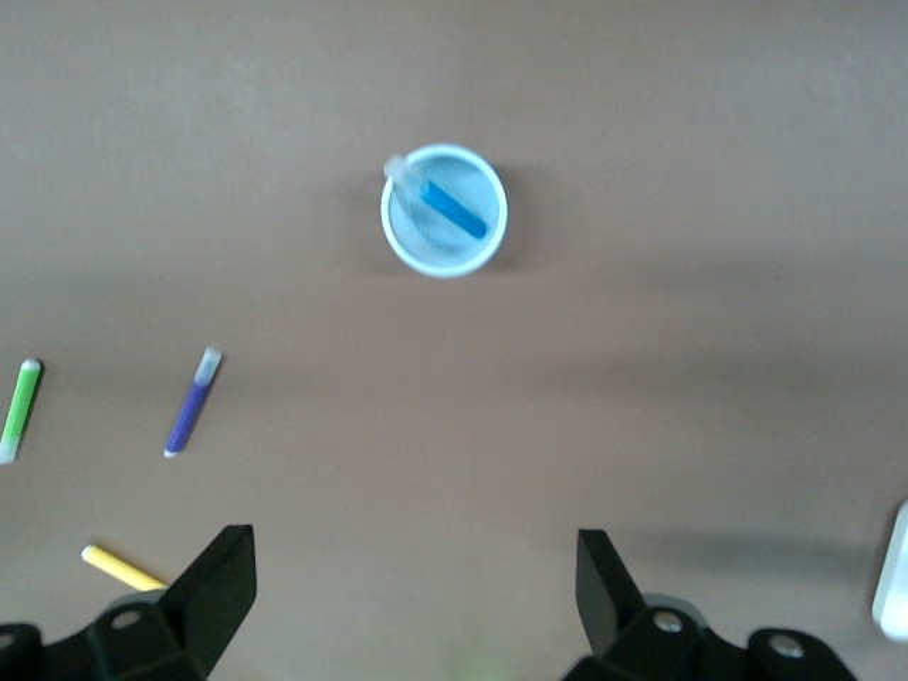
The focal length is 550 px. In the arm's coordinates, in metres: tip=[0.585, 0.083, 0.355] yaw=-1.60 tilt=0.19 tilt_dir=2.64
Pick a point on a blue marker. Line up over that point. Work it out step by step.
Blue marker: pixel (405, 176)
Spot straight below the gripper: (475, 298)
Offset right in the image ≈ -0.043 m
Offset up in the image ≈ 0.108 m
Image right, in the arm's axes = (cos(yaw), sin(yaw)) = (cos(-1.60), sin(-1.60)) = (-0.029, -1.000)
Image up, in the arm's axes = (-sin(yaw), cos(yaw)) = (1.000, -0.029)
Move = offset right × image right + offset up × image up = -0.043 × (-0.029, -1.000) + 0.108 × (1.000, -0.029) = (0.109, 0.040) m
Target = tip + move = (0.585, 0.083) + (0.109, 0.040) = (0.694, 0.123) m
Length of the move = √(0.109² + 0.040²) = 0.116 m
Lined up already (within 0.02 m)? 0.116 ≥ 0.02, so no
